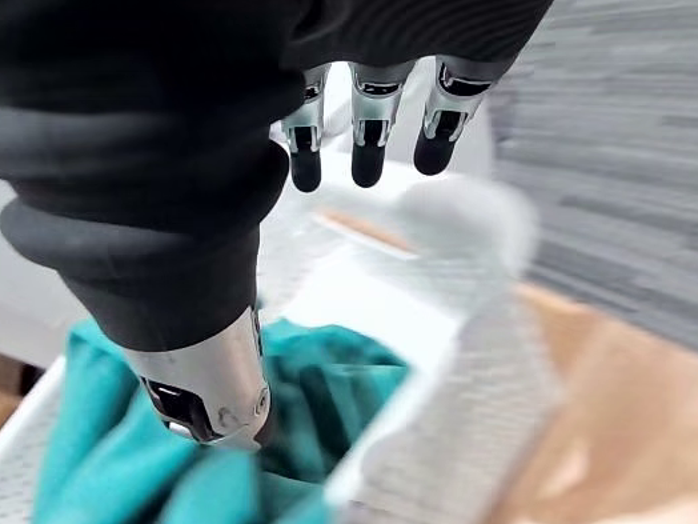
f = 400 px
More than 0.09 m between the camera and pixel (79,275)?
no
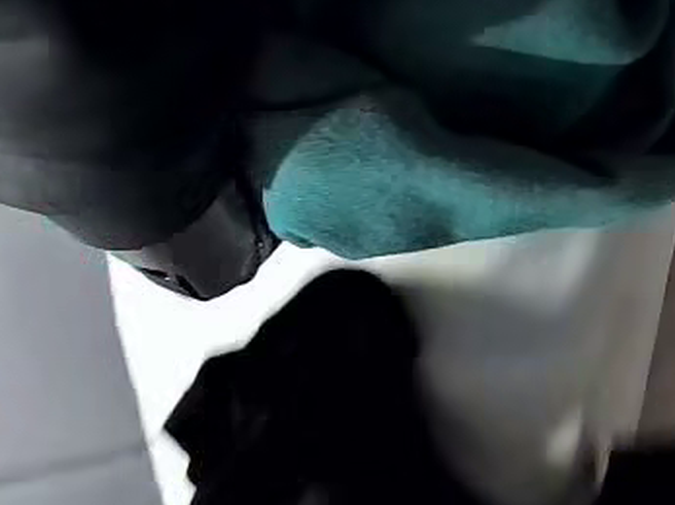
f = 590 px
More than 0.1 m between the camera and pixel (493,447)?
yes
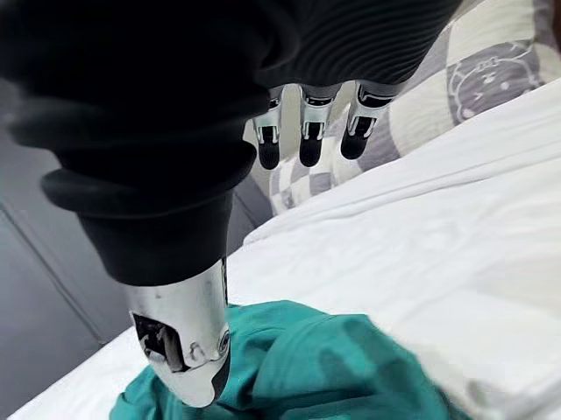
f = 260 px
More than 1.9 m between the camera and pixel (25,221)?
no
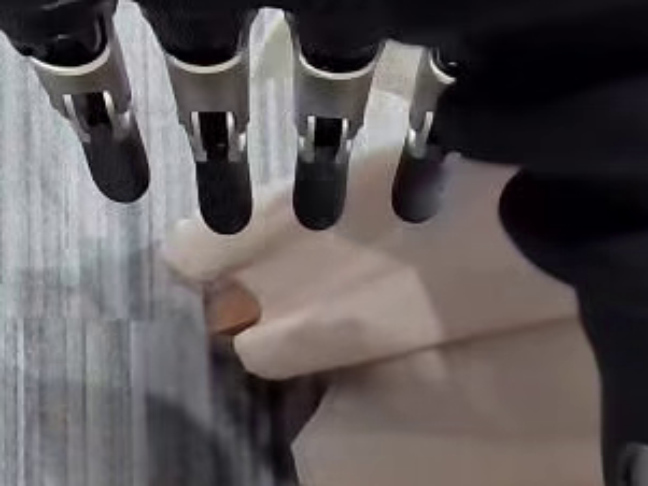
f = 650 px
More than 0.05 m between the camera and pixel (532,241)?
yes
